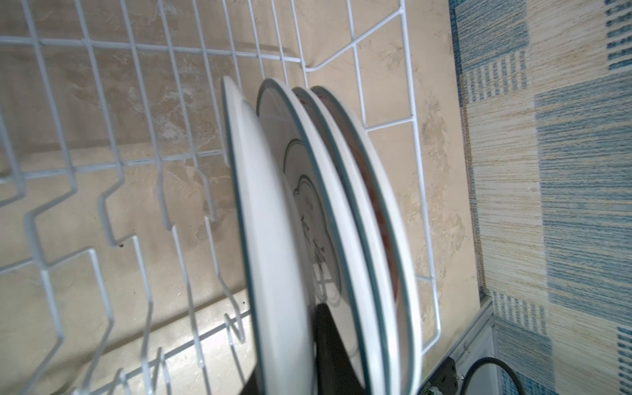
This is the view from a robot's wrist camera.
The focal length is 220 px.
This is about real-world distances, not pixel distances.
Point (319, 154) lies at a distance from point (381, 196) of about 2.8 centimeters.
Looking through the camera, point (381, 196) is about 8.3 centimeters away.
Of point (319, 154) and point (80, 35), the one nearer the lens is point (319, 154).
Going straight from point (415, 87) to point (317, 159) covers 39.5 centimeters.
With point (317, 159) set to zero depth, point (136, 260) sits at 10.6 centimeters.
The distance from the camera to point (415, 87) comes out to 38.7 centimeters.
